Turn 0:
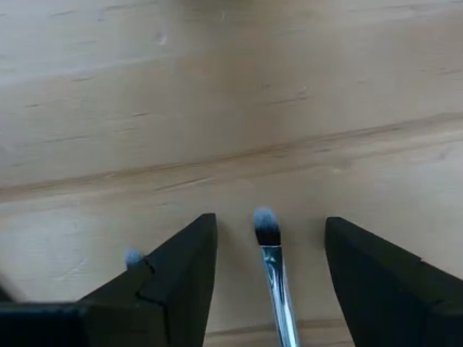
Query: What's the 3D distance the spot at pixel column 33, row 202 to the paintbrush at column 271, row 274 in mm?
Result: Around 75 millimeters.
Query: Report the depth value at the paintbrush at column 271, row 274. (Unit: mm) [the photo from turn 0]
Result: Around 106 millimeters.
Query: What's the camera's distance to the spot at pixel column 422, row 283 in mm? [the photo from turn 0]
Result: Around 64 millimeters.
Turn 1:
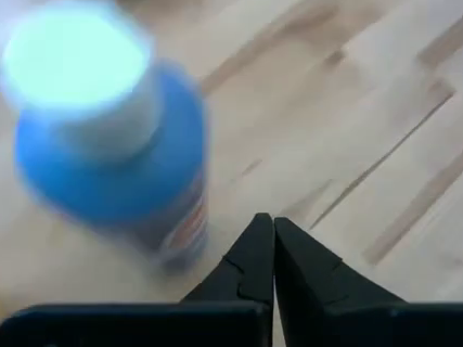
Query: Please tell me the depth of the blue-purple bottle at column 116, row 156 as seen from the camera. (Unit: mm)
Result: Around 78 millimeters.
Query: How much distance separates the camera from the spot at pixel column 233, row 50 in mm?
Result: Around 271 millimeters.
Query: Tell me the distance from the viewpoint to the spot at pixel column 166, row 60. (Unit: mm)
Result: Around 263 millimeters.
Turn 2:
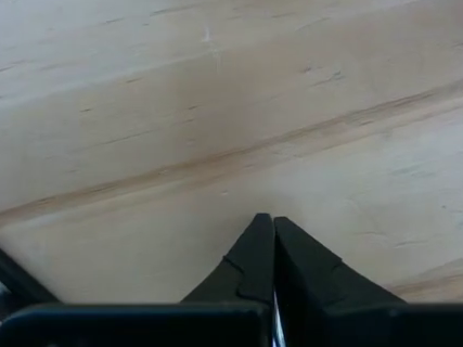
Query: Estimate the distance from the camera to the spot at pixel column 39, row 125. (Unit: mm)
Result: Around 106 millimeters.
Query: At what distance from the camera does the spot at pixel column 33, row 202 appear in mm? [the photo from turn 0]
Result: Around 107 millimeters.
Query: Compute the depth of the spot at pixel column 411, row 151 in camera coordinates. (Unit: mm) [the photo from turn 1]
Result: Around 248 millimeters.
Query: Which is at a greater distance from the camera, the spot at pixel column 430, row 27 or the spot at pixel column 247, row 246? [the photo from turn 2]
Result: The spot at pixel column 430, row 27.
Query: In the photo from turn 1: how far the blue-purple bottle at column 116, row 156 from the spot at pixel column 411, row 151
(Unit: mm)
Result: Around 230 millimeters.
